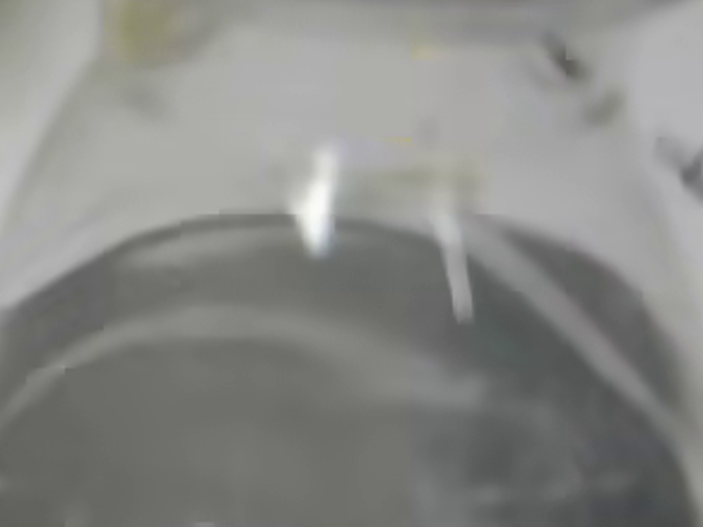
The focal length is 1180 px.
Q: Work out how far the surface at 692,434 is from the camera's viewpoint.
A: 297 mm
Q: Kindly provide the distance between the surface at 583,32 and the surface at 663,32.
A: 20 mm
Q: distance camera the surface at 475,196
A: 314 mm
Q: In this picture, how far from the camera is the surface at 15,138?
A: 300 mm
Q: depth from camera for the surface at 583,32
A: 327 mm
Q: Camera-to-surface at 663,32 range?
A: 323 mm
